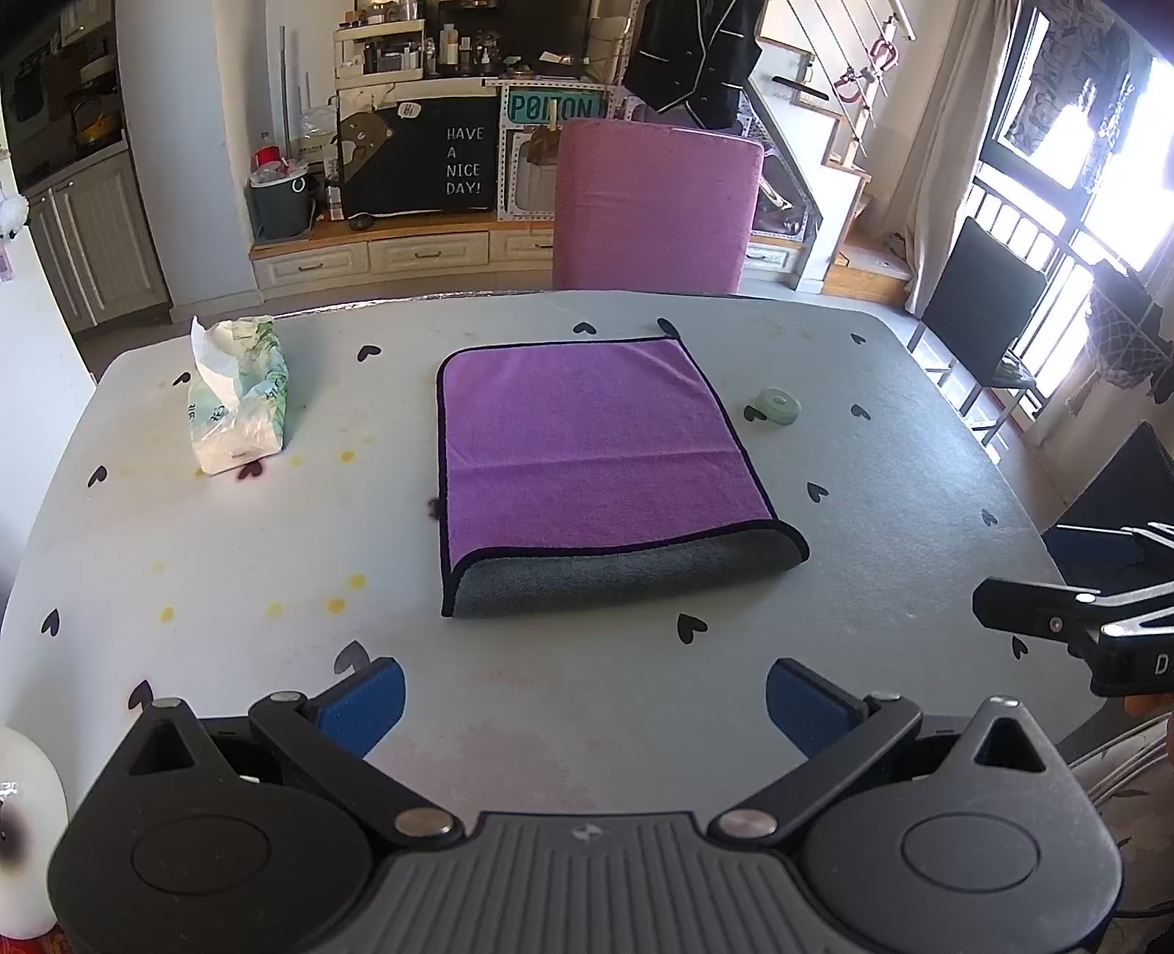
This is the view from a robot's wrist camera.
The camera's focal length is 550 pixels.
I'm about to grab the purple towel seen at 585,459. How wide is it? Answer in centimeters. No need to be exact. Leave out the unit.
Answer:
29
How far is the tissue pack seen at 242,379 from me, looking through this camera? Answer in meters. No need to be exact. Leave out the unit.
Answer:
0.44
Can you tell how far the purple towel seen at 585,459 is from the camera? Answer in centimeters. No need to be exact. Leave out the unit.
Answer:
50
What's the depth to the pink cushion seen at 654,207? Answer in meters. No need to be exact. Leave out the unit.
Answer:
1.68
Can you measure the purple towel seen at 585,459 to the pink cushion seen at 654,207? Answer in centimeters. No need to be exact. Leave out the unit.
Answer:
162
